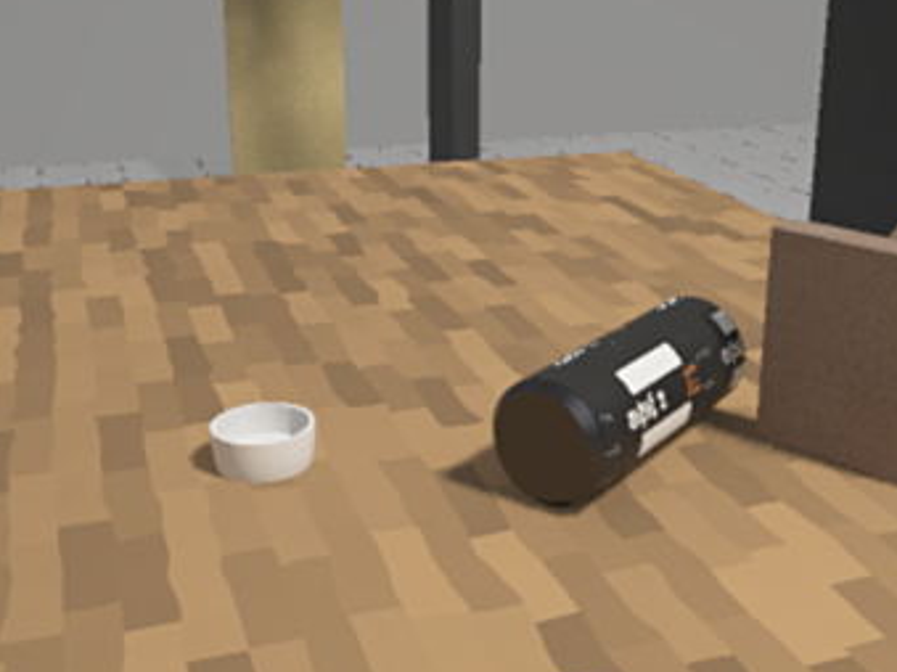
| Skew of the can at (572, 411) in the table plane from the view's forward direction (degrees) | 38 |
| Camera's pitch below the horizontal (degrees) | 20 |
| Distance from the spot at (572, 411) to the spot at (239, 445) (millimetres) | 138 |
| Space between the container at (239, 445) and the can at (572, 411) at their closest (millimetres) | 78 |
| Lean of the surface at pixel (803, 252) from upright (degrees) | 0 |
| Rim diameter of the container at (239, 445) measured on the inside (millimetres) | 39 |
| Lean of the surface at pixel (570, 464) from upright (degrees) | 0 |
